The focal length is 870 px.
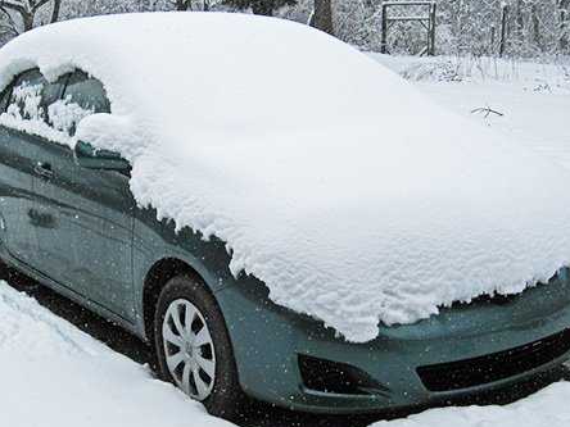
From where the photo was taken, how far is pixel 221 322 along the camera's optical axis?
338 cm

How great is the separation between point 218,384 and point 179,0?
15158 millimetres

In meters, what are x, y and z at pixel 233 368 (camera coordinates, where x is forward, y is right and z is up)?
(3.38, -0.20, -0.61)

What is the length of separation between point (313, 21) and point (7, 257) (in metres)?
14.7

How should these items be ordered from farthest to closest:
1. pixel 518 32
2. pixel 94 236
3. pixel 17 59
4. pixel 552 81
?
pixel 518 32
pixel 552 81
pixel 17 59
pixel 94 236

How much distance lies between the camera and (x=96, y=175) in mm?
4130

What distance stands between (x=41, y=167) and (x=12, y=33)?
2127 centimetres

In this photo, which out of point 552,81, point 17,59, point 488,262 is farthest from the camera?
point 552,81

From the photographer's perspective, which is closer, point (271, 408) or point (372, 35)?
point (271, 408)

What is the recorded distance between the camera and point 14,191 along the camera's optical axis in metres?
4.93

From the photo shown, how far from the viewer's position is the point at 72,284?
4.46 meters

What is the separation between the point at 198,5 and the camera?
19202 mm

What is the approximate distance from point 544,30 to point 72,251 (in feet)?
105

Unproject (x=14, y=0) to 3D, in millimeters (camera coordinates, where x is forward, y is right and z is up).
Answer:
(18996, -5946, 4688)

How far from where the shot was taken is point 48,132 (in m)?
4.64

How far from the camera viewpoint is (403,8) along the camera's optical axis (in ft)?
91.0

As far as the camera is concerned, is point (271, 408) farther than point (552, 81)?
No

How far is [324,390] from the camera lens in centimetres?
323

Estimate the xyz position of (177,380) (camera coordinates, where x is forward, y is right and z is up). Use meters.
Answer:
(3.71, -0.46, -0.72)

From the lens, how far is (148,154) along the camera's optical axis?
383cm

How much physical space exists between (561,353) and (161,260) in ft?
5.65

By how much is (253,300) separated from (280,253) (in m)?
0.22

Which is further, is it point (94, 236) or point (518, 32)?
point (518, 32)
